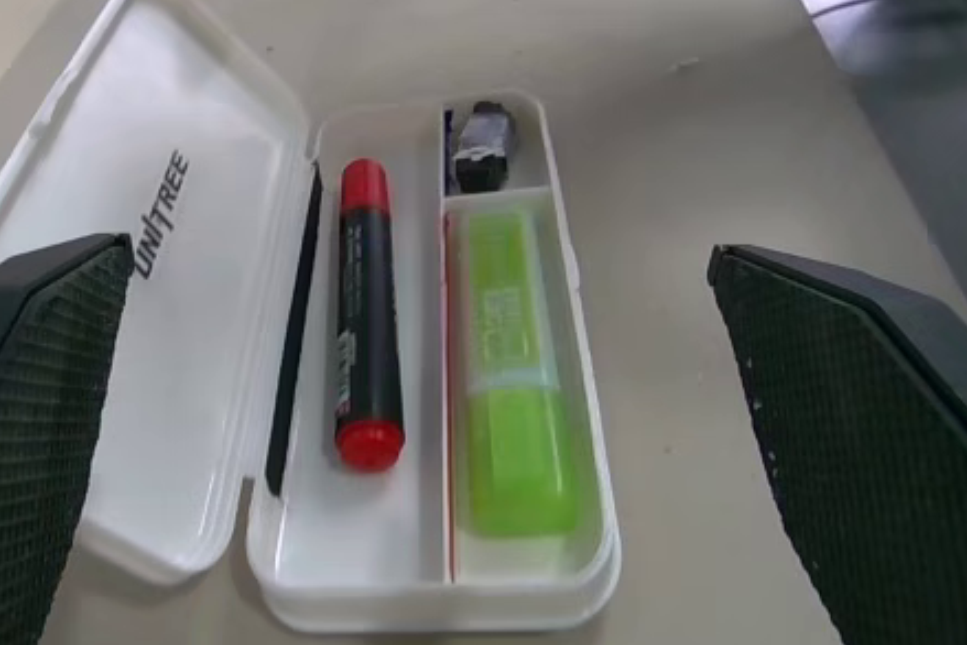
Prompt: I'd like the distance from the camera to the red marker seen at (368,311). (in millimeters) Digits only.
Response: 245

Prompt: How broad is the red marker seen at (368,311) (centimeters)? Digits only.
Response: 1.6

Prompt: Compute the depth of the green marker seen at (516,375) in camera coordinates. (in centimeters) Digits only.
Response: 22.1

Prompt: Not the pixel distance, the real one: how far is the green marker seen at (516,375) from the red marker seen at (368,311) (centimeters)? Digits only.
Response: 4.6

